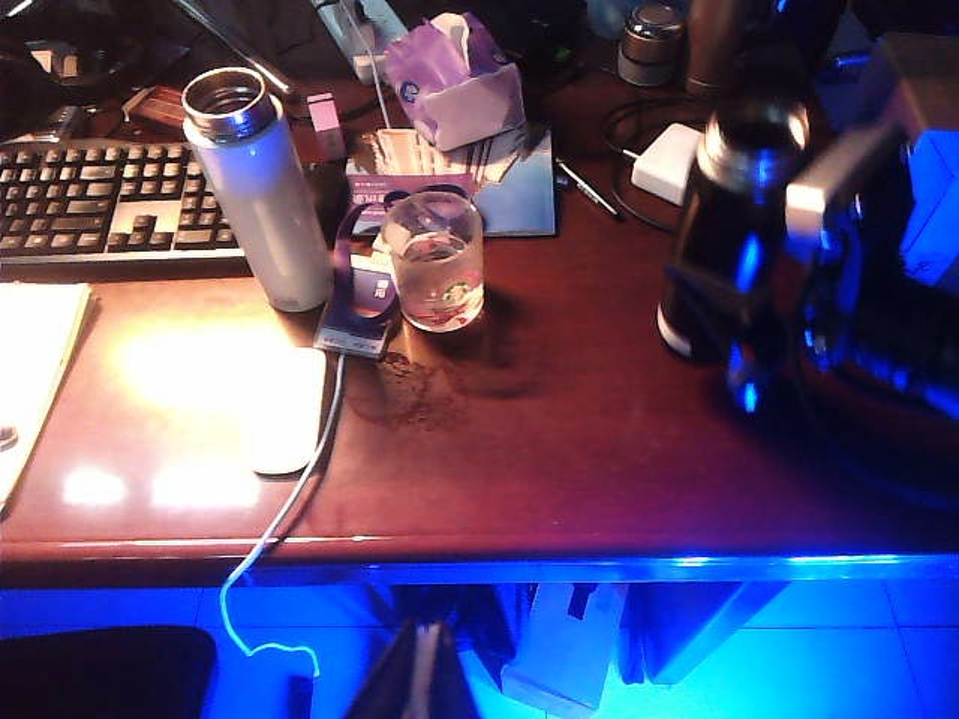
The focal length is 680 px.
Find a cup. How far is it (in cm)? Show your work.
Pixel: (430, 228)
Opposite edges: (431, 190), (434, 331)
Apparent size = sqrt((434 - 431)^2 + (331 - 190)^2) = 141 px
Physical size: about 11.5 cm
Depth = focal length * physical size / apparent size = 680 * 11.5 / 141 = 55.5 cm
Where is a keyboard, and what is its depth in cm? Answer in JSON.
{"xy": [84, 202], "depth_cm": 63.8}
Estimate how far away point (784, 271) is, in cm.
56.5
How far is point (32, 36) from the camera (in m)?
0.80
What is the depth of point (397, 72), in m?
0.71
